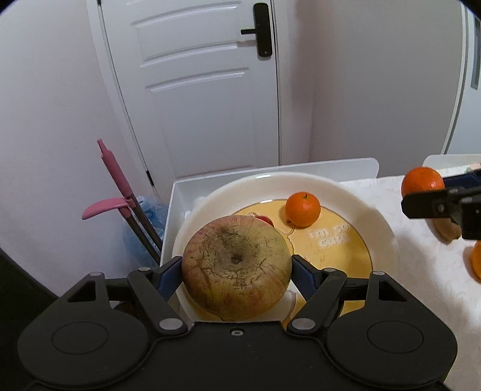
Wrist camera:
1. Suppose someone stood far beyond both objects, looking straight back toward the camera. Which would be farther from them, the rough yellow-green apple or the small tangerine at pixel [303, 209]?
the rough yellow-green apple
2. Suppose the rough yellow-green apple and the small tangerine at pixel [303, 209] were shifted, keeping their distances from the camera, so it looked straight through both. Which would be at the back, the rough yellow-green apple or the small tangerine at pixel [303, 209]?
the small tangerine
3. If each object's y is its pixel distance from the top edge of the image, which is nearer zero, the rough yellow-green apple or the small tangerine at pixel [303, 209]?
the small tangerine
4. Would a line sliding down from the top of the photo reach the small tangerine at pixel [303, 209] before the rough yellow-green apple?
yes
